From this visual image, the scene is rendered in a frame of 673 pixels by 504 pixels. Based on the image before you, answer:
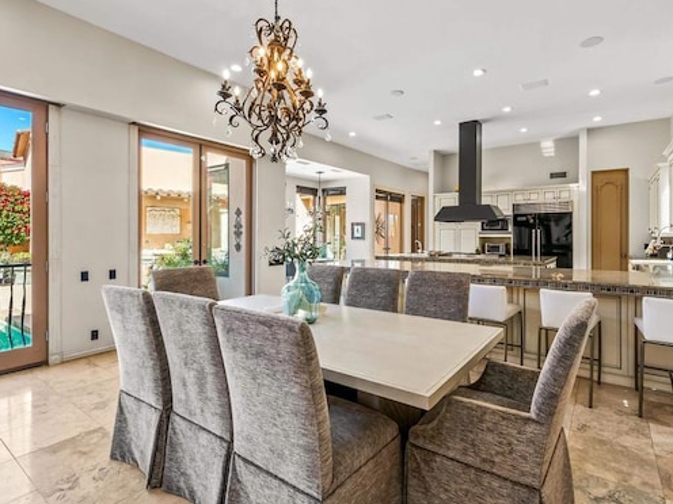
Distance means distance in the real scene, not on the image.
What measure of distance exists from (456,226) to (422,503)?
7123mm

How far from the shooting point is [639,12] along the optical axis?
3.18m

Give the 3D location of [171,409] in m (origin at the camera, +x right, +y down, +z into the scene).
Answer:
(-0.82, 0.79, 1.95)

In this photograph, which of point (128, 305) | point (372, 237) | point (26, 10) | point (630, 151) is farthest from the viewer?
point (372, 237)

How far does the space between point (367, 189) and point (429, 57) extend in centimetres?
458

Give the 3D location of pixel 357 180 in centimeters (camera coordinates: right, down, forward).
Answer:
(51, -168, 882)

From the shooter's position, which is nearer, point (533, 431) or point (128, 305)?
point (533, 431)

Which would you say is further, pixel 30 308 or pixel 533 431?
pixel 30 308

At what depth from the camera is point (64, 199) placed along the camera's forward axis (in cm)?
378

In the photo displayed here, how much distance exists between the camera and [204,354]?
5.37 ft

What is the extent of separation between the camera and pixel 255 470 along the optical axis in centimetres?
148

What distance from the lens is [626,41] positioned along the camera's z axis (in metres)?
3.64

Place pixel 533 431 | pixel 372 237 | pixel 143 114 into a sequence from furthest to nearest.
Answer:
pixel 372 237, pixel 143 114, pixel 533 431

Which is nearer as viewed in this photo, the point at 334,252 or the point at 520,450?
the point at 520,450

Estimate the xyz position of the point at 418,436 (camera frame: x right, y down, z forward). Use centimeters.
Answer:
(35, 78, 157)

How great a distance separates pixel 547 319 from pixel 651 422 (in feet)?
2.93

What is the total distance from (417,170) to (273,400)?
983 cm

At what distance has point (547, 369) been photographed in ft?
4.41

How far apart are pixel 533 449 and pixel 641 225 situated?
6806mm

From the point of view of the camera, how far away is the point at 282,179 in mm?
6046

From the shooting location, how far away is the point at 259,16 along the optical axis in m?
3.45

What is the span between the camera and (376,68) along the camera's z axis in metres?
4.39

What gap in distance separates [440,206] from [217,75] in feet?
17.8
